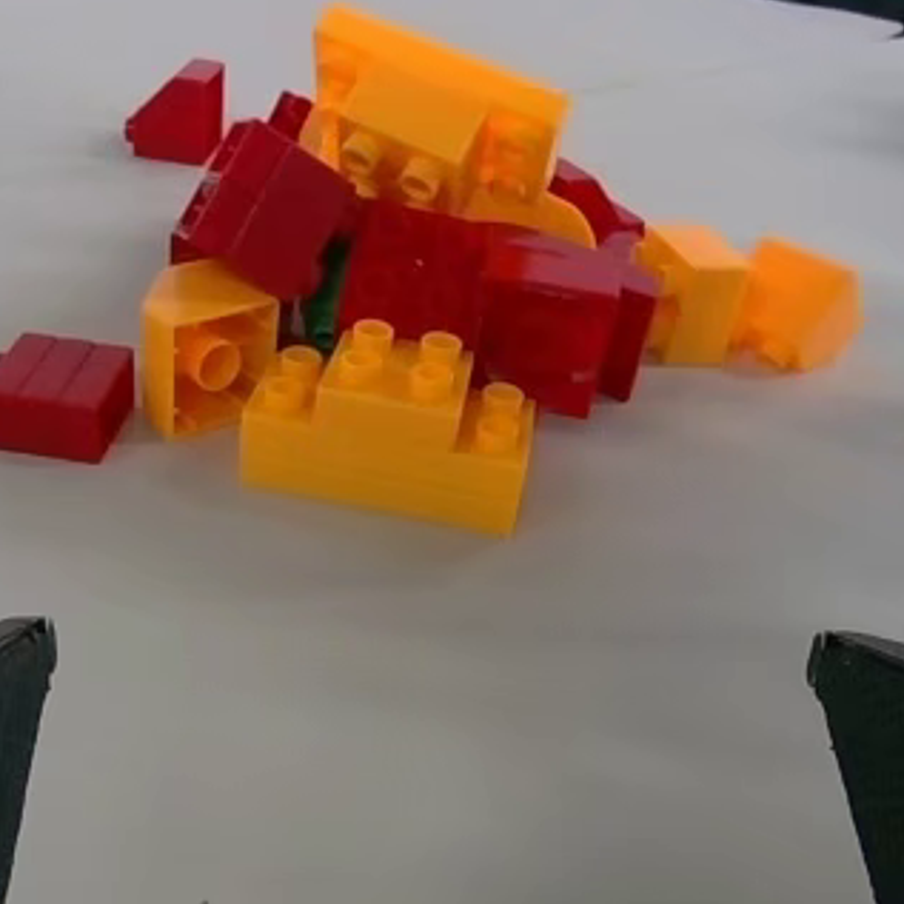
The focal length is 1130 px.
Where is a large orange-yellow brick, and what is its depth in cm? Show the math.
Pixel: (392, 423)
Edge pixels: (254, 392), (531, 446)
Size in the image = √((531 - 254)² + (446 - 392)²) = 282 px
True size ≈ 6.1 cm
Depth = focal length × true size / size in the image = 1130 × 6.1 / 282 = 24.4 cm
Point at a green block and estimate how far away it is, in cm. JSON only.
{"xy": [332, 292], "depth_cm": 26.5}
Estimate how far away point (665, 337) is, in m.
0.310
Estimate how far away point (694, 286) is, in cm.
30.2
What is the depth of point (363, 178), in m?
0.266
